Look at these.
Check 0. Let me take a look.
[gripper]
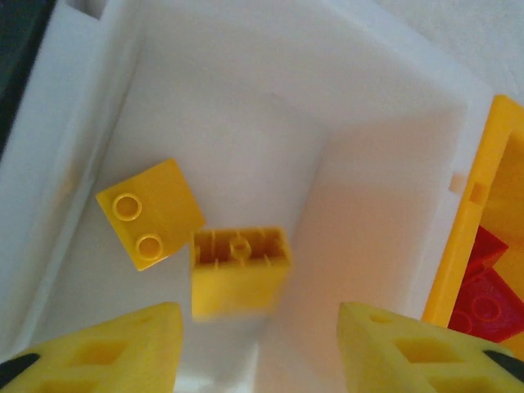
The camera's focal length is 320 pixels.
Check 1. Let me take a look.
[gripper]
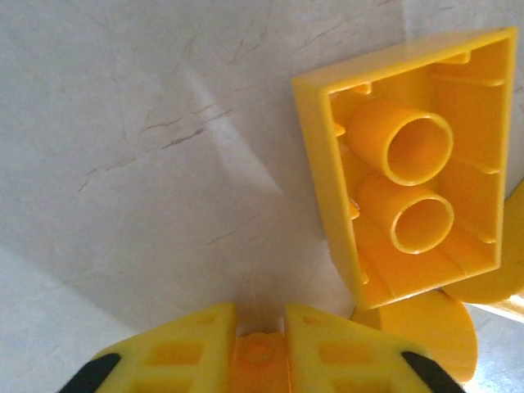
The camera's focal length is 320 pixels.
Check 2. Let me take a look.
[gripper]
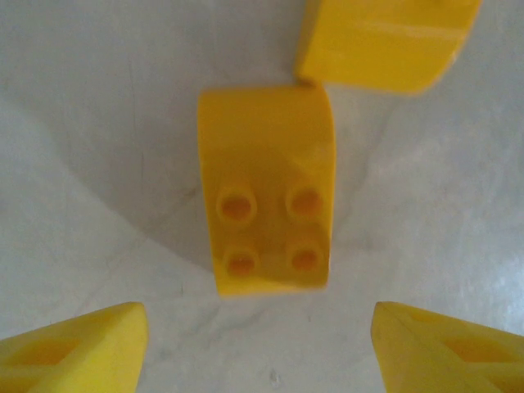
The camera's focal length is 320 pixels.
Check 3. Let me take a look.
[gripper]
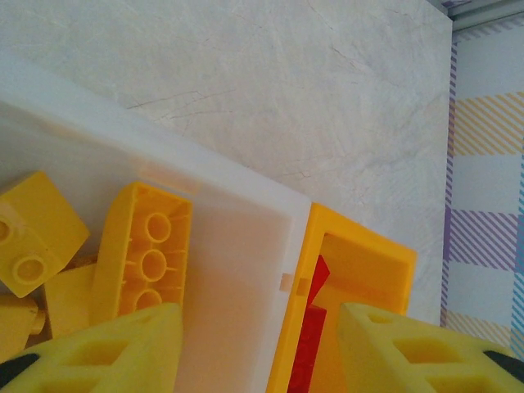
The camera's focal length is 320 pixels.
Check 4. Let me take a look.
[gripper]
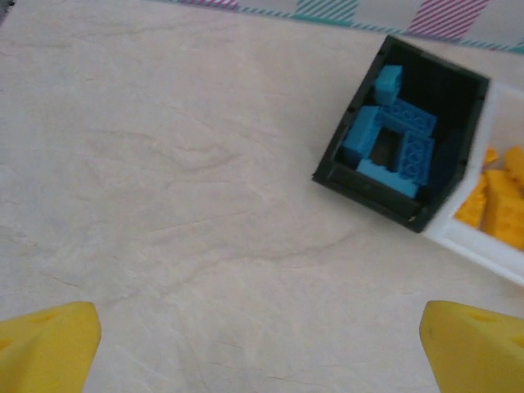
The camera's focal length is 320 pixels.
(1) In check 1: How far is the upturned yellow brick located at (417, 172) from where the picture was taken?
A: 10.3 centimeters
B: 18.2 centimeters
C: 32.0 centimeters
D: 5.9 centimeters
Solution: D: 5.9 centimeters
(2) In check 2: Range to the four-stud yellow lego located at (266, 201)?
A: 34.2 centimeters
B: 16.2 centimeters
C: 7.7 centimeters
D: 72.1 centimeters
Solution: C: 7.7 centimeters
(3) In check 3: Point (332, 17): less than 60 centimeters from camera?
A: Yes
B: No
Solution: A: Yes
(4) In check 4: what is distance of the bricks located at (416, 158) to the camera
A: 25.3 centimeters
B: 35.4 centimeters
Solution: B: 35.4 centimeters
